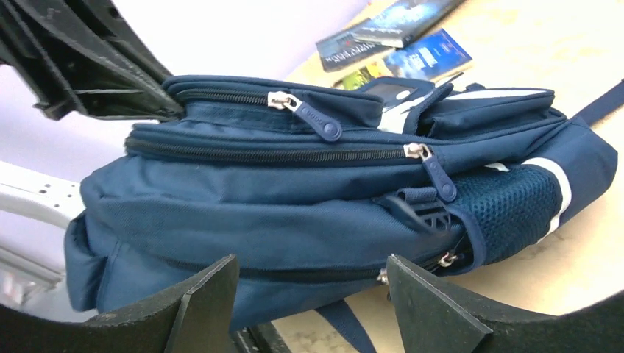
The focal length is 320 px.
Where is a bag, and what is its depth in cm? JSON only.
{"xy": [271, 180], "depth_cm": 19.6}
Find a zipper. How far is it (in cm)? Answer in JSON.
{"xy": [278, 99], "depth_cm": 19.4}
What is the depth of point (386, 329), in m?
0.308
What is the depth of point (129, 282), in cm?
20.7
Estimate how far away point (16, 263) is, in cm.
63.7
